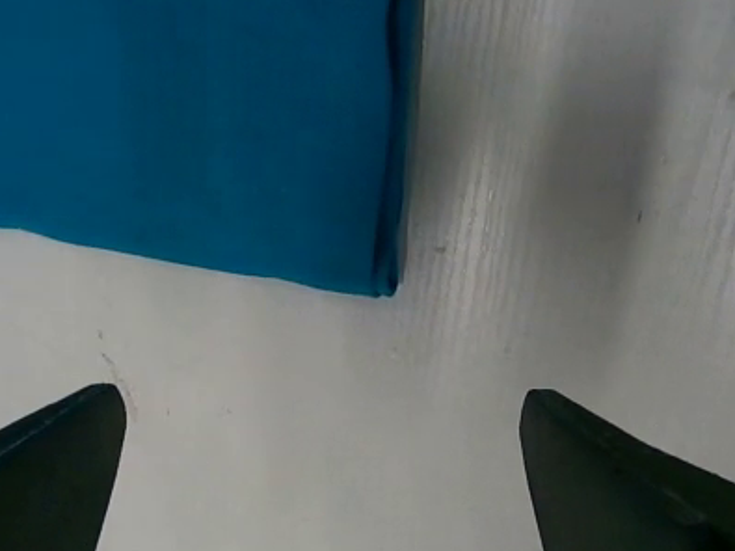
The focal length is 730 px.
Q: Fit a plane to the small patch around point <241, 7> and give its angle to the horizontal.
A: 1 degree.
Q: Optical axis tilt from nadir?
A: 27 degrees.
